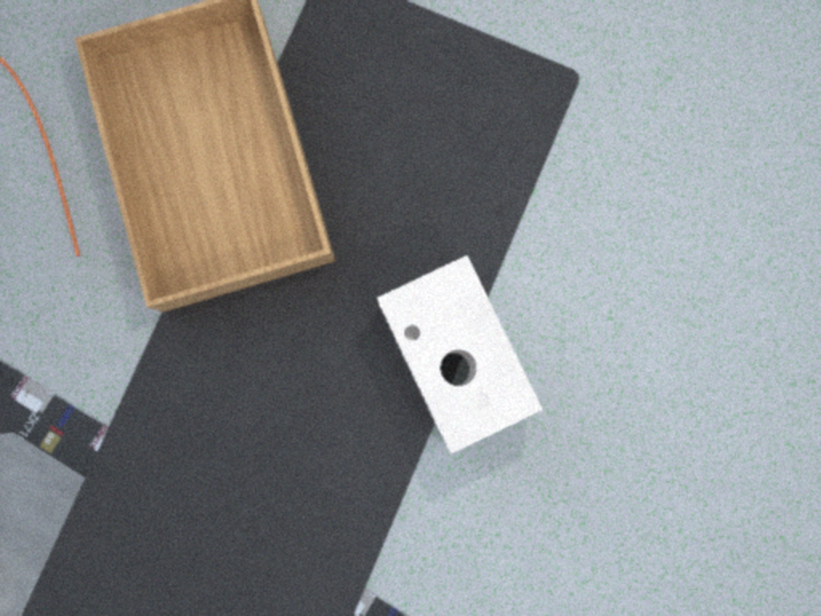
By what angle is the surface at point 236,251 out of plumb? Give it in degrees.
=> About 90°
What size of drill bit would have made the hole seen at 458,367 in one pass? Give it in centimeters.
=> About 3 cm
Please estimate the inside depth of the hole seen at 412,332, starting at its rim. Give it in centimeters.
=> About 2 cm
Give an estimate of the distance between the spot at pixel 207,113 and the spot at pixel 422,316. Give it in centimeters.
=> About 29 cm
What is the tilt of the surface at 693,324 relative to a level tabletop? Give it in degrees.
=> About 0°
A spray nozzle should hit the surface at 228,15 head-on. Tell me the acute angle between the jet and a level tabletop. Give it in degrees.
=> About 1°
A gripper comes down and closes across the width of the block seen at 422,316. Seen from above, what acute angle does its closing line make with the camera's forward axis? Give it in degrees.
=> About 64°
